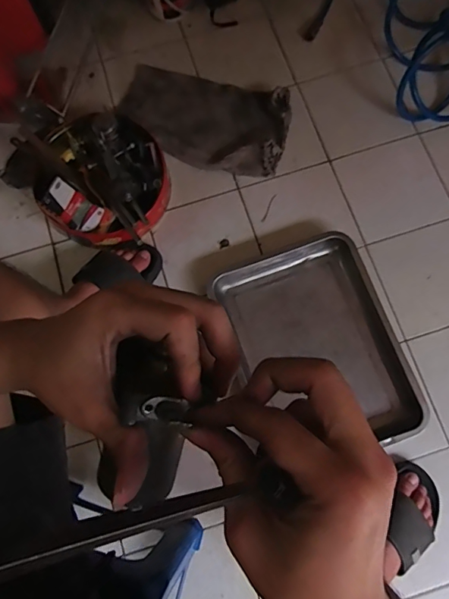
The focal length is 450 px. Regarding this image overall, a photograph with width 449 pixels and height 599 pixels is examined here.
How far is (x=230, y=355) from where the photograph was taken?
253mm

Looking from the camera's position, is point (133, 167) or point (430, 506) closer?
point (430, 506)

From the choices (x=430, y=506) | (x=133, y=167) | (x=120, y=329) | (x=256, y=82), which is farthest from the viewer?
(x=256, y=82)

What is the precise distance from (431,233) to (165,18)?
2.439 feet

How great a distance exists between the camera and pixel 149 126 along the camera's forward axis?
36.96 inches

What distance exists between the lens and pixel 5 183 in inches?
36.45

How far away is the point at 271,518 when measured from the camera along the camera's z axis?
210 mm

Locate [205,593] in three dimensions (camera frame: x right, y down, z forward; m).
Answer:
(-0.031, 0.487, 0.743)

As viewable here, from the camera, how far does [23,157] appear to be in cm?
90.5

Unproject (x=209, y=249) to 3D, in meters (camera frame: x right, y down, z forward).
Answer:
(-0.029, -0.098, 0.888)

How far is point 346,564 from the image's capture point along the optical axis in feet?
0.64

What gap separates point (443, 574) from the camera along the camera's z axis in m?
0.74

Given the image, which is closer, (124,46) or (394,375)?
(394,375)

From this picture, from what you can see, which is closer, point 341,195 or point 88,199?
point 88,199

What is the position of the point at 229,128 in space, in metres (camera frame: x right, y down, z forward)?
(0.010, -0.355, 0.929)

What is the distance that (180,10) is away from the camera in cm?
100.2

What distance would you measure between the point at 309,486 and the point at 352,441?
0.03m

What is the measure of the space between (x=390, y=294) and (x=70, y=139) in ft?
2.33

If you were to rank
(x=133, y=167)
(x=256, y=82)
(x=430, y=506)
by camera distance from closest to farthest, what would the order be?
(x=430, y=506) < (x=133, y=167) < (x=256, y=82)

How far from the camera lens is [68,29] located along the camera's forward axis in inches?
37.33

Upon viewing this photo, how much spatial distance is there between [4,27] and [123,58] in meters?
0.24

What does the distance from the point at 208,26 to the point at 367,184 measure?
0.51 meters

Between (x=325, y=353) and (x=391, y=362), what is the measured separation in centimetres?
11.6
